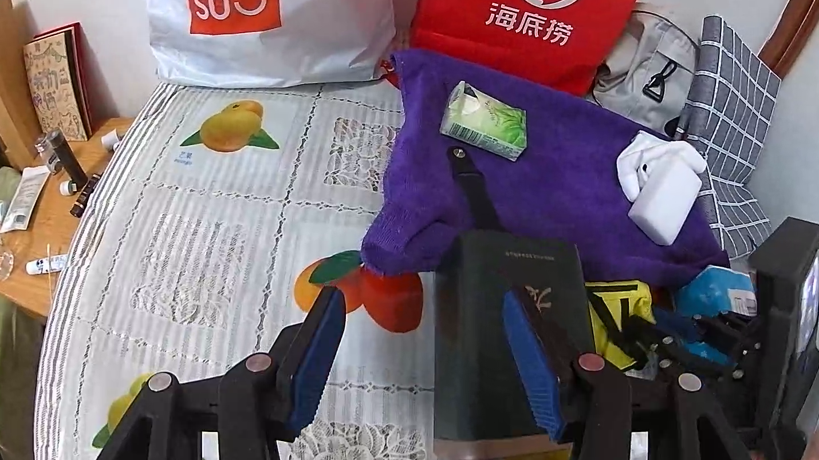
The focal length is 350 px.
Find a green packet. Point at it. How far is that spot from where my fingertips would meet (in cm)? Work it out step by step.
Where the fingertips would meet: at (424, 296), depth ~ 13.1 cm
Green packet: at (479, 121), depth ~ 29.3 cm
Forward = object depth - fingertip depth = 29.3 - 13.1 = 16.2 cm
Right of the fingertips ~ 4.7 cm
Down from the fingertips ~ -10.6 cm
Straight-line distance = sqrt(forward**2 + right**2 + down**2) = sqrt(16.2**2 + 4.7**2 + (-10.6)**2) = 19.9 cm
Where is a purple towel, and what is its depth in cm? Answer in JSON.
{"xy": [562, 190], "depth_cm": 30.7}
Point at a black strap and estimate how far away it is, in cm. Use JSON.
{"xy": [473, 185], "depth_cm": 28.2}
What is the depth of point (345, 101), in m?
0.316
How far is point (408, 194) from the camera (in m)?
0.220
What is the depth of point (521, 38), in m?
0.337
